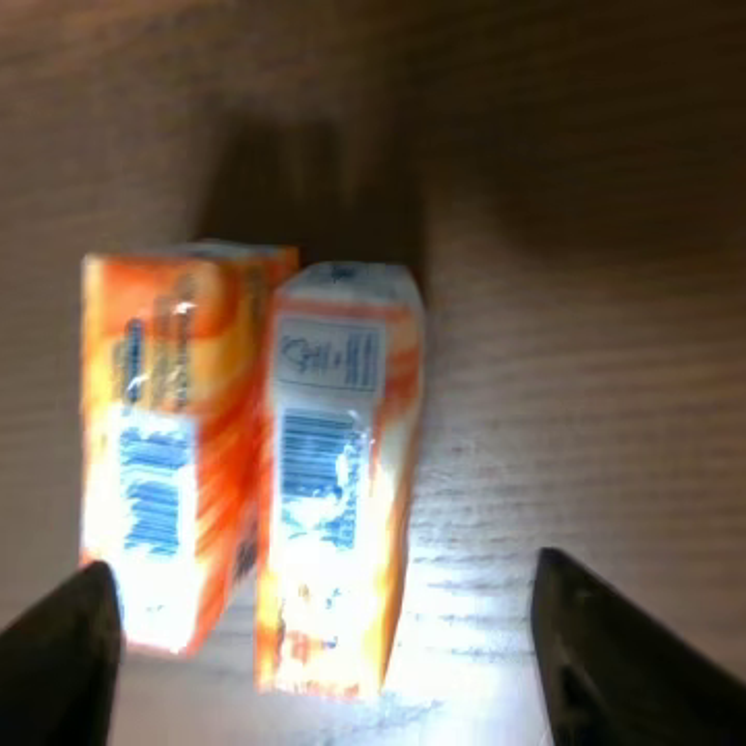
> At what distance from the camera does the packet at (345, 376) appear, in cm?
10.8 centimetres
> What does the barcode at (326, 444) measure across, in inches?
0.5 inches
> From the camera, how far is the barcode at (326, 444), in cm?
11.0 centimetres
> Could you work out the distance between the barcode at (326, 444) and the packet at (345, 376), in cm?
1.2 centimetres
